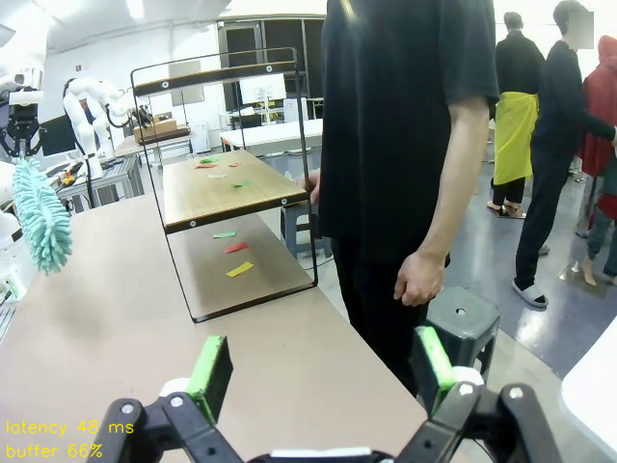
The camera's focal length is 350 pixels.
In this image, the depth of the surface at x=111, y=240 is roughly 2.6 feet.
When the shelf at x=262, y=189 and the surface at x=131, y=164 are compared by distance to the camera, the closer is the shelf at x=262, y=189.
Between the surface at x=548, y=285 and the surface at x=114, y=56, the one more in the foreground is the surface at x=548, y=285.
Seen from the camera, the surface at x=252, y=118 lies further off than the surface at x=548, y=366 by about 14.2 feet.
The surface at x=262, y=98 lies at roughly 17.8 feet from the camera.
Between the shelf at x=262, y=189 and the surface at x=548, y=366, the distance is 5.4 feet.
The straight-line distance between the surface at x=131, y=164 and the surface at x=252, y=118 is 11.6 feet.
